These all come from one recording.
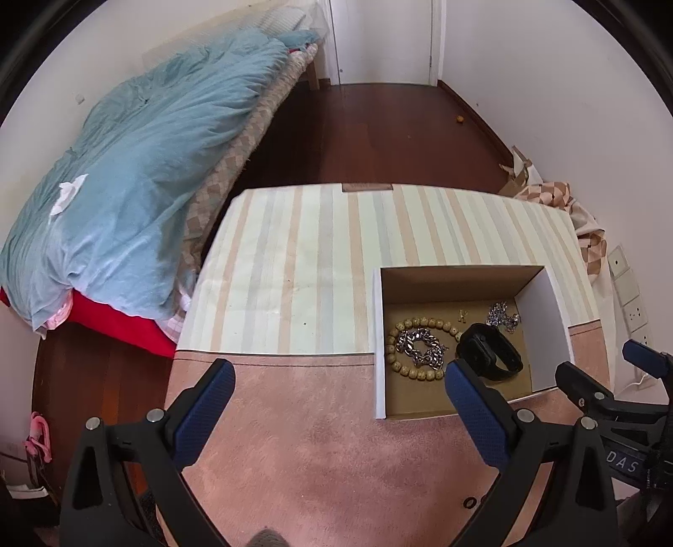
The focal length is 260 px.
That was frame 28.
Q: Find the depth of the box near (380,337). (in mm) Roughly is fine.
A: About 181 mm
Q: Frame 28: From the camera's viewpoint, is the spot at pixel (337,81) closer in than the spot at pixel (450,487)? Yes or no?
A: No
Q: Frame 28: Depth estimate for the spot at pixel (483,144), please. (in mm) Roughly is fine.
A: About 1167 mm
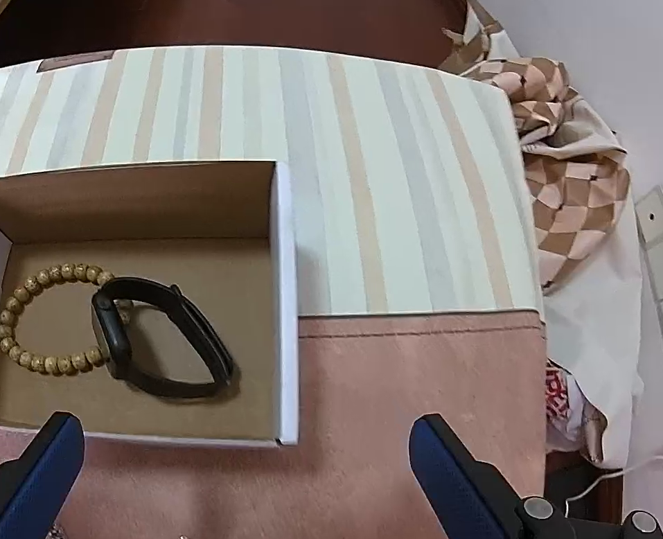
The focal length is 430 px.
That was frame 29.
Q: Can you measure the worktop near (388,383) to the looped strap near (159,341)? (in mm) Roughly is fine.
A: About 124 mm
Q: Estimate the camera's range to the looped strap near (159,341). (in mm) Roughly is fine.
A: About 209 mm
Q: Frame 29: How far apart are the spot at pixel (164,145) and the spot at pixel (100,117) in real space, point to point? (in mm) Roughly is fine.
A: About 64 mm
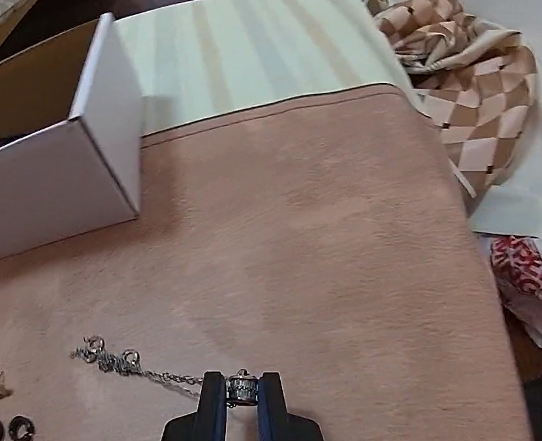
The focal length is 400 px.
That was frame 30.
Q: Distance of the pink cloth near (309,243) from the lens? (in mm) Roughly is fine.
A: About 182 mm
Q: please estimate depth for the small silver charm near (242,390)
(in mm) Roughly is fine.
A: About 126 mm
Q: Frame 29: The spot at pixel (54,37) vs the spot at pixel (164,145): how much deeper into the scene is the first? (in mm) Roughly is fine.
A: About 662 mm
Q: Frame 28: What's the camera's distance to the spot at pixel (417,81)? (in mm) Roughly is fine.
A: About 1657 mm
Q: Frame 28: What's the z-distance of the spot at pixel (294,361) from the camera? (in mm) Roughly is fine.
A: About 249 mm
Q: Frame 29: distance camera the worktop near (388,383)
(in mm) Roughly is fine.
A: About 223 mm
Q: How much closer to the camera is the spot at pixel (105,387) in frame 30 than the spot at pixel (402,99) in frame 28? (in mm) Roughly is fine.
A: 1346 mm
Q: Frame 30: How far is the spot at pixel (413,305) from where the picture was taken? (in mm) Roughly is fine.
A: About 159 mm
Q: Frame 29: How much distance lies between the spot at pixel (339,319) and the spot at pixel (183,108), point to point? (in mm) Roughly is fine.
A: About 186 mm
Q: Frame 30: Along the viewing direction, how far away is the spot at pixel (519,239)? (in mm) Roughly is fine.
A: About 468 mm
